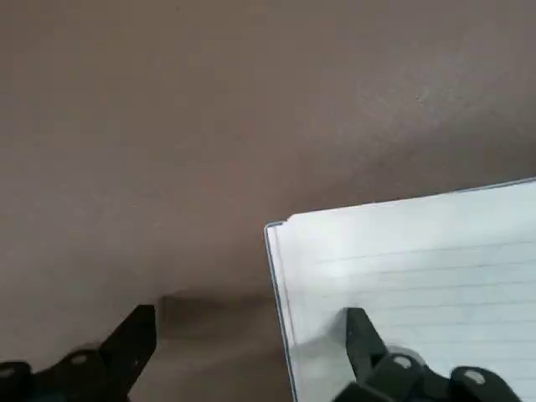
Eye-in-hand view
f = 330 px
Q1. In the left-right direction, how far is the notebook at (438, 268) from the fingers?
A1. right: 0.081m

